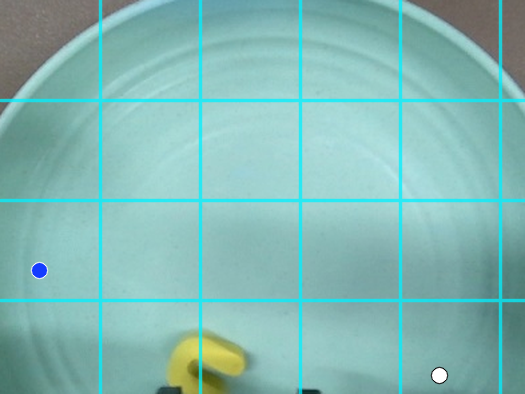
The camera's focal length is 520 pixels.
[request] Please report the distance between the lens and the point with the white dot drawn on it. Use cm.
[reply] 18.3 centimetres.
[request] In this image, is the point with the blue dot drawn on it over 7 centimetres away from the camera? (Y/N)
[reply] Y.
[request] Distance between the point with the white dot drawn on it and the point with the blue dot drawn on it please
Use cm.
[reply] 14.5 centimetres.
